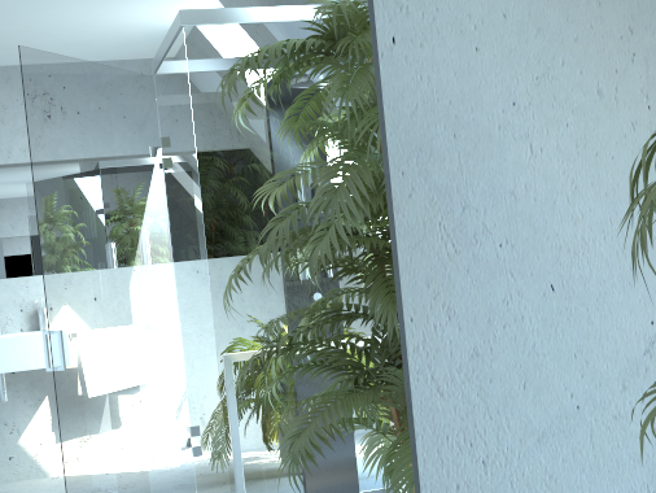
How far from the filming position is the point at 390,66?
2028mm

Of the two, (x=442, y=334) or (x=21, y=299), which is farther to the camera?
(x=442, y=334)

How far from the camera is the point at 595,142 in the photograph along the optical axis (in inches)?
83.6

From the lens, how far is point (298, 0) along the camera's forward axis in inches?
79.0

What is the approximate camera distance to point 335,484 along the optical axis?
1.99 metres

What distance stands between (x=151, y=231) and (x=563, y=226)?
0.75 metres

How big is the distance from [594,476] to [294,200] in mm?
752

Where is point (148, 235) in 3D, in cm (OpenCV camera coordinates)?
(-30, -2, 193)

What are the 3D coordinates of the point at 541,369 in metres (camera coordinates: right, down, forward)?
(0.39, 0.22, 2.08)

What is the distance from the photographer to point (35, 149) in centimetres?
189

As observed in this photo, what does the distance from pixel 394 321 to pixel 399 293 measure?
0.05m

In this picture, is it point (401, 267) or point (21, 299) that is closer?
point (21, 299)

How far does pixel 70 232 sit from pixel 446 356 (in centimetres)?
68

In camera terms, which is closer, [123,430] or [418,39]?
[123,430]

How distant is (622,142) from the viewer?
2.14 meters

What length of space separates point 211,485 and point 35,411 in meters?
0.32

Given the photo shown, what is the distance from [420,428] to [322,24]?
28.7 inches

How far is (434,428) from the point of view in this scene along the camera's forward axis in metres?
2.03

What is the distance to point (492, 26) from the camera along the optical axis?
2078mm

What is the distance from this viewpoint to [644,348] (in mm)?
2134

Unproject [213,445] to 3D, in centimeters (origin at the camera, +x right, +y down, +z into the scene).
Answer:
(-19, 34, 194)
